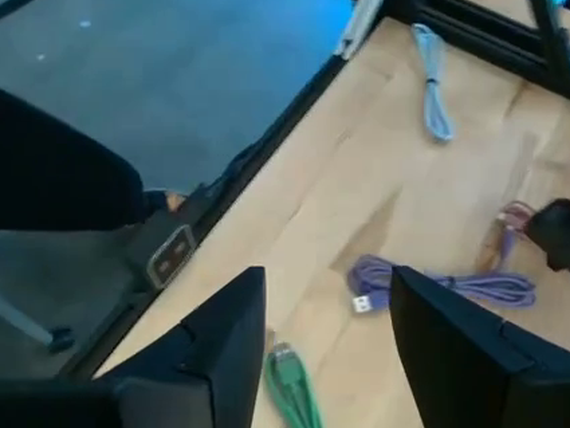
(1) Ranking the surface at (x=36, y=362) and the surface at (x=399, y=246) by distance from the camera, which comes out farther? Use a full sentence.
Solution: Comparing how far the surface at (x=36, y=362) and the surface at (x=399, y=246) are from the camera, the farther is the surface at (x=36, y=362).
(2) Please tell me whether the surface at (x=227, y=264) or the surface at (x=138, y=35) is farther from the camera. Use a full sentence.
Solution: Comparing the surface at (x=138, y=35) and the surface at (x=227, y=264), the more distant object is the surface at (x=138, y=35).
(3) please estimate depth for the surface at (x=66, y=270)
Roughly is fine. Use a full sentence.
Solution: The surface at (x=66, y=270) has a depth from the camera of 1.25 m.
(4) I'm trying to figure out if the surface at (x=368, y=281) or the surface at (x=177, y=122) is closer to the camera. Which? Use a full sentence.
Solution: Out of the surface at (x=368, y=281) and the surface at (x=177, y=122), closest to the camera is the surface at (x=368, y=281).
(5) If I drew a straight line from the surface at (x=368, y=281) to the surface at (x=177, y=122), how long would it be? Roughly is fine. Use a full sentence.
Solution: The surface at (x=177, y=122) lies at a distance from the surface at (x=368, y=281) of about 1.32 m.
